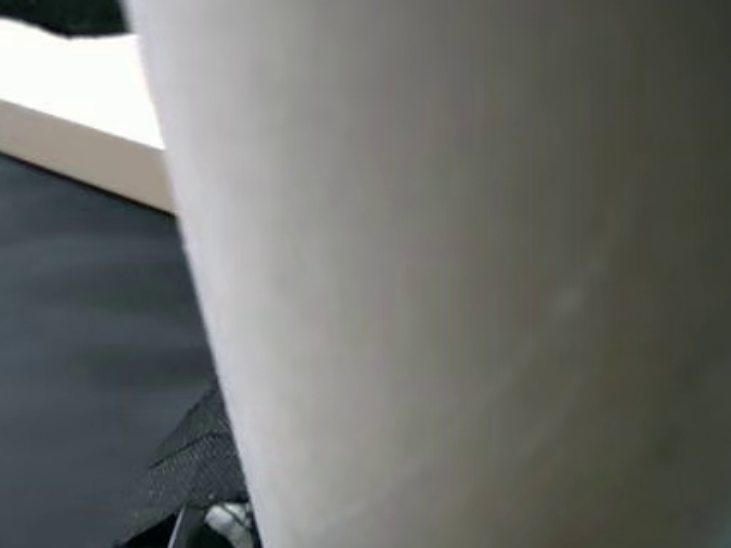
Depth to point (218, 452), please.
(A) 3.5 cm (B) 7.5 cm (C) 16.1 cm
B
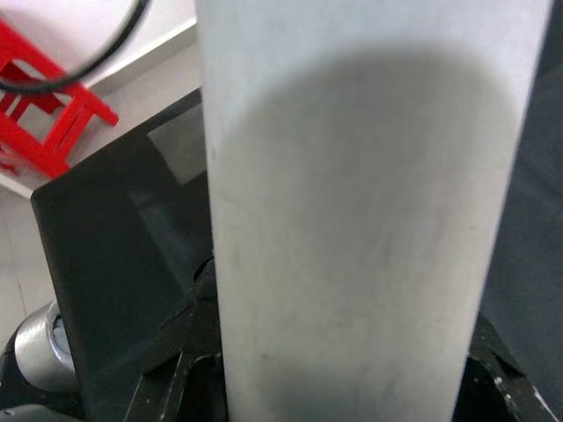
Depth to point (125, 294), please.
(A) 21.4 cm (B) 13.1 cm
A
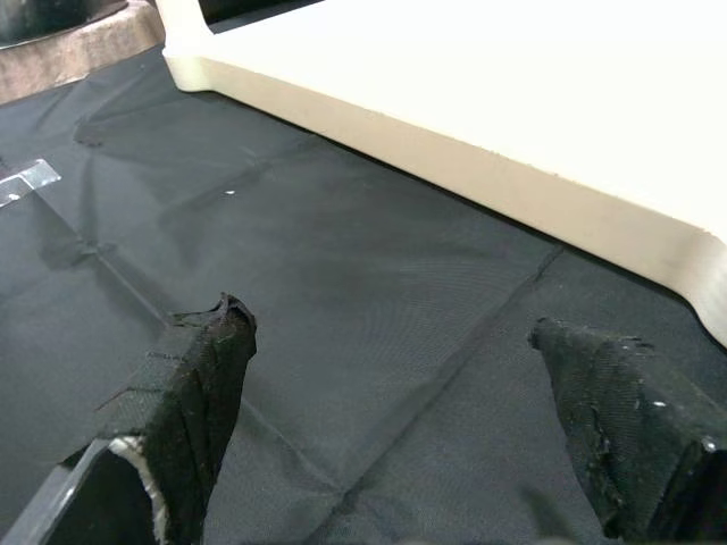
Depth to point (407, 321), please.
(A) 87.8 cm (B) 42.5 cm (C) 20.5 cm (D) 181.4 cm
C
